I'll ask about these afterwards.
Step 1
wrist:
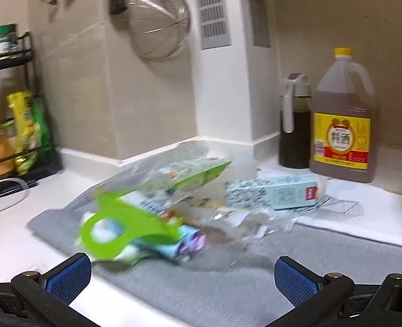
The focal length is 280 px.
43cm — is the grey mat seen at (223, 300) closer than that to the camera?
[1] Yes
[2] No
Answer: 1
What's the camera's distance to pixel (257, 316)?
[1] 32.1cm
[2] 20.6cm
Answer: 2
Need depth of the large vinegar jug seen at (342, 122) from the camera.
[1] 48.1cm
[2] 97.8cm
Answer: 1
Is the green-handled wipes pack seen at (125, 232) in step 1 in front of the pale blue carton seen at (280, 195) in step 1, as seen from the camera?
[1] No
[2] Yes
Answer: 2
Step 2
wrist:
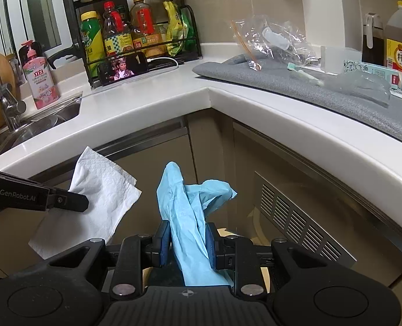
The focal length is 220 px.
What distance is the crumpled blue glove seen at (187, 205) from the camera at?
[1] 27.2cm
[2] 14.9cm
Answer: 2
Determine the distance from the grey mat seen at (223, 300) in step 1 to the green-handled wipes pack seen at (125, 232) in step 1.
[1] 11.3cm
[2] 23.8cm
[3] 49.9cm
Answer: 1
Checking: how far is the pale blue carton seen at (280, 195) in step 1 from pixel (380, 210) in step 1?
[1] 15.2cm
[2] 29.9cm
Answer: 1
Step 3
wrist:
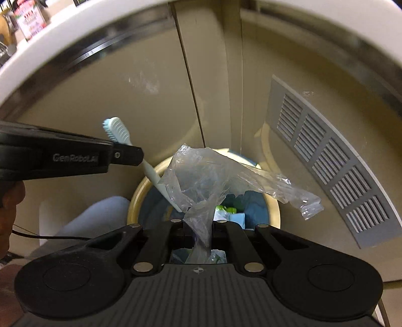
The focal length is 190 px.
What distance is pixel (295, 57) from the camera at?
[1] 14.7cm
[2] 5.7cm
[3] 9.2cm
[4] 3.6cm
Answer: 1
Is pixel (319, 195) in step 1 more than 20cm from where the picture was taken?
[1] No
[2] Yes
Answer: 2
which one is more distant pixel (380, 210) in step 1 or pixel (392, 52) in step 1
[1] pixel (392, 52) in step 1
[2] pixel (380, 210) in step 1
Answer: 1
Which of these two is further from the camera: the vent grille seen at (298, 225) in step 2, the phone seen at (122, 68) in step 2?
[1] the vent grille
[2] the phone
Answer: 2
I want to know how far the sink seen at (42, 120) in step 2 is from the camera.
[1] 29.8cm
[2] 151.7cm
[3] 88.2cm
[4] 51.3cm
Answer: 4
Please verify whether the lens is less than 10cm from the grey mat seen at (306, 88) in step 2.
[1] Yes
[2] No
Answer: 2
